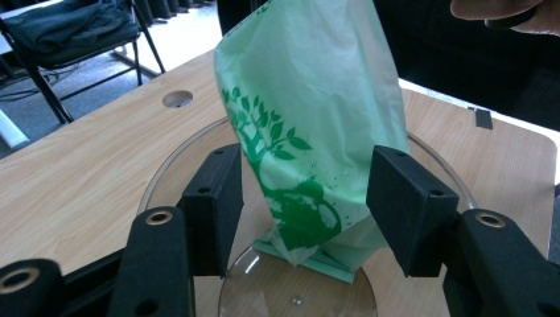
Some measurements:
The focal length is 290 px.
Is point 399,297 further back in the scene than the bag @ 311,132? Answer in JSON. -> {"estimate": true}
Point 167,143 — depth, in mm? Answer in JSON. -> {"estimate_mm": 402}
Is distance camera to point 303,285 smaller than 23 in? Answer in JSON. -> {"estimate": true}
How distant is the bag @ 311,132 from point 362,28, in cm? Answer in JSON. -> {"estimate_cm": 5.7}
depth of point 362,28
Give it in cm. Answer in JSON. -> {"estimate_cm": 14.0}
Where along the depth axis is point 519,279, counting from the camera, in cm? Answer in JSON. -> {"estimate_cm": 5.2}
